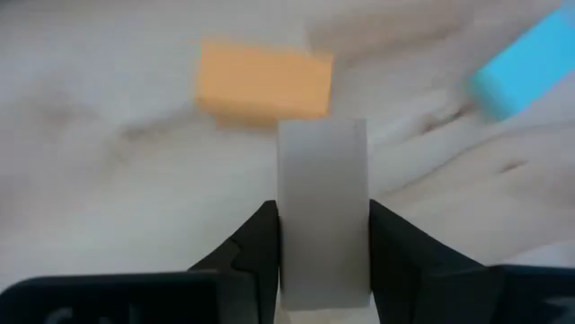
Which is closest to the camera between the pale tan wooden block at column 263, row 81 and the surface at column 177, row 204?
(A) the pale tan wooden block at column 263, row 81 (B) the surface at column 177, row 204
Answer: (A) the pale tan wooden block at column 263, row 81
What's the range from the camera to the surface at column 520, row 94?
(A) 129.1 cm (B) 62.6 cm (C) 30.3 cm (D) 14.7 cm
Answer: (D) 14.7 cm
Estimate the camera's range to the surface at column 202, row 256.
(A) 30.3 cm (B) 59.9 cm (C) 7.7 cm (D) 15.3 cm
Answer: (D) 15.3 cm
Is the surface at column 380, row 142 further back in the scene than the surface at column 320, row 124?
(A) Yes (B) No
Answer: (A) Yes
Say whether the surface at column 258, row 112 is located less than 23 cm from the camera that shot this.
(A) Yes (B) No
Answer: (A) Yes
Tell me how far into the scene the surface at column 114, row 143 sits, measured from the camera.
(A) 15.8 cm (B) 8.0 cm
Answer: (A) 15.8 cm
